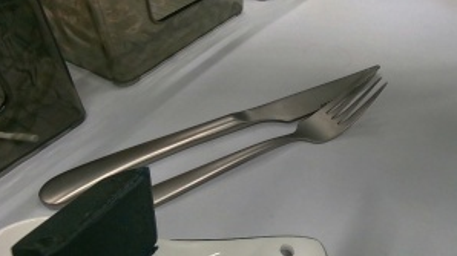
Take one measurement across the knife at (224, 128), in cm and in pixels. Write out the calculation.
True span ≈ 22.5 cm
Opposite edges: (41, 196), (373, 74)
Span in pixels = √((373 - 41)² + (196 - 74)²) = 354 px
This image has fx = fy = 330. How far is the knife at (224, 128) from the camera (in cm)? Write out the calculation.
Depth = focal length × true span / span in pixels = 330 × 22.5 / 354 = 21.0 cm
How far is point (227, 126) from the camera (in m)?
0.20
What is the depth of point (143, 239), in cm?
8.3
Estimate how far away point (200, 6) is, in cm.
25.6
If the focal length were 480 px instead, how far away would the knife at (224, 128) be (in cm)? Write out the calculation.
Depth = focal length × true span / span in pixels = 480 × 22.5 / 354 = 30.5 cm
